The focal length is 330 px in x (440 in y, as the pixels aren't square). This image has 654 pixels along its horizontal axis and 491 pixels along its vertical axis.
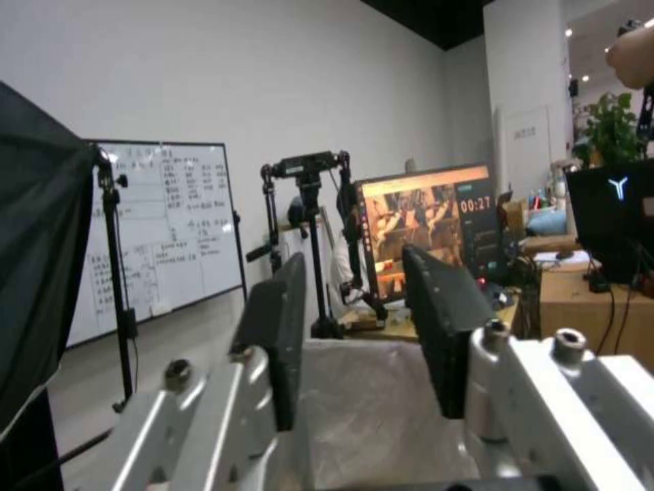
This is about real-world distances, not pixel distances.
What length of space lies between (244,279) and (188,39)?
1.367 m

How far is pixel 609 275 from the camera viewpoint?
1.045 m

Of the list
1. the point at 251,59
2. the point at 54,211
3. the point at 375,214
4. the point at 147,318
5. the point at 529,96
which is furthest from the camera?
the point at 529,96

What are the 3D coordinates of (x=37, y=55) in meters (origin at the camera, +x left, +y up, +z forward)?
(1.536, 0.768, 1.741)

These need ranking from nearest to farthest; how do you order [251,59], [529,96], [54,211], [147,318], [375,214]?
[54,211], [375,214], [147,318], [251,59], [529,96]

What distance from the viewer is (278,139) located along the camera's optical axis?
2886mm

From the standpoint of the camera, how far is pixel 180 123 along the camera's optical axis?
7.480ft

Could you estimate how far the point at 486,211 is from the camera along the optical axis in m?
1.307

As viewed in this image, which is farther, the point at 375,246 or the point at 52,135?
the point at 375,246

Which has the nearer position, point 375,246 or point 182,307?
point 375,246

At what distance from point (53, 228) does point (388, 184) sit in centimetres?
97.1

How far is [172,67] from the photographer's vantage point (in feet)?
7.406

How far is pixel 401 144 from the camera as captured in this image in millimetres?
4290

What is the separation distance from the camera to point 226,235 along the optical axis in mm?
2441

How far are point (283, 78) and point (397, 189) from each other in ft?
6.874

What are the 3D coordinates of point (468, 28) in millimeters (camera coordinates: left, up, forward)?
(-2082, 2418, 4811)

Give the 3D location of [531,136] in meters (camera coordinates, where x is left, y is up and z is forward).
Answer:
(-2.516, 1.025, 4.020)

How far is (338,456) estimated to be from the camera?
1.158 ft

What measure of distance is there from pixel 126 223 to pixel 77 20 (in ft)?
2.949

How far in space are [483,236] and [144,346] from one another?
2.109m

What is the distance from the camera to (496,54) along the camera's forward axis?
4.265 meters

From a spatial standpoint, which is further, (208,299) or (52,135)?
(208,299)

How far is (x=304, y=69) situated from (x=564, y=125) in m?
3.046
